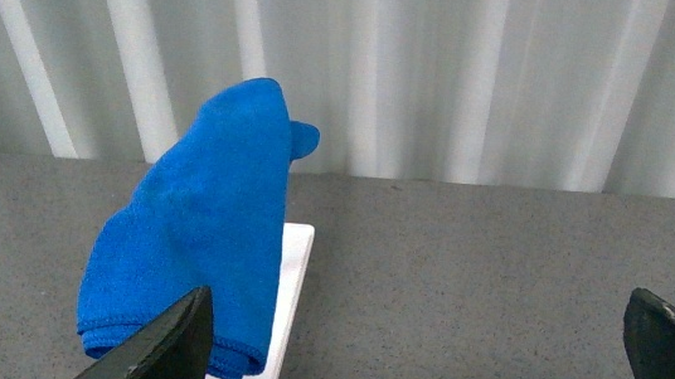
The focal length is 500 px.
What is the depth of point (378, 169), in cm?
69.6
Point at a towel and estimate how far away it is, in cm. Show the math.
Location: (198, 233)
Endpoints: (125, 205), (282, 242)
Size in pixels = √((282 - 125)² + (242 - 205)²) = 161 px
Actual size ≈ 11.0 cm
Distance from the camera = focal length · actual size / size in pixels = 500 · 11.0 / 161 = 34.2 cm
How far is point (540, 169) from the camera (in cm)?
70.3
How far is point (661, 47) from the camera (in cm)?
60.5
